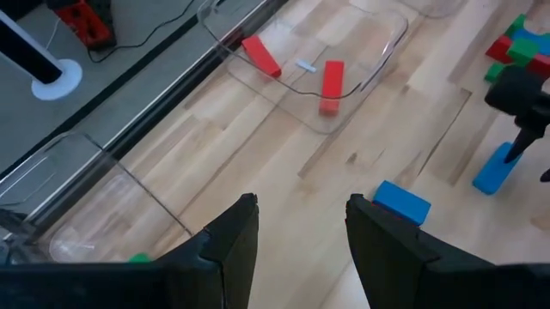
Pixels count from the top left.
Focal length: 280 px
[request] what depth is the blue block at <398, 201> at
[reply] ~33.2 cm
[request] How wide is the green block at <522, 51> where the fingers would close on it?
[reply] ~3.3 cm
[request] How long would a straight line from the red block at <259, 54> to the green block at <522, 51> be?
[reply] ~37.0 cm
